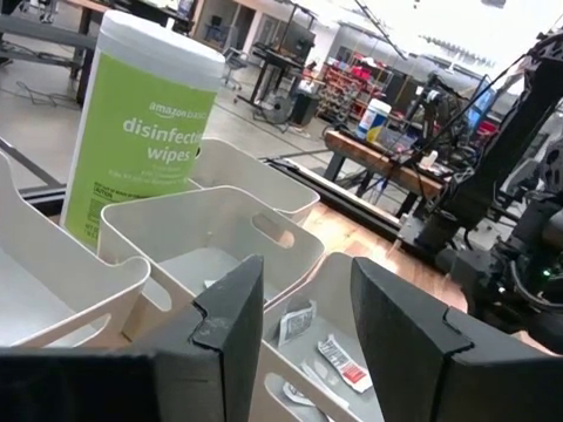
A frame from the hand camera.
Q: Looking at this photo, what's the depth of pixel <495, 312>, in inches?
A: Approximately 17.1 in.
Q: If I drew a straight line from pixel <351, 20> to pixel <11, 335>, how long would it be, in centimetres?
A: Approximately 524.5 cm.
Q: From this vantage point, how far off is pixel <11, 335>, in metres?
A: Approximately 0.252 m.
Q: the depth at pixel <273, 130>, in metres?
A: Approximately 4.657 m.
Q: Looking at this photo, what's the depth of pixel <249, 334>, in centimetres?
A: Approximately 7.9 cm.
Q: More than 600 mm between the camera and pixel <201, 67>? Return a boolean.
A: False
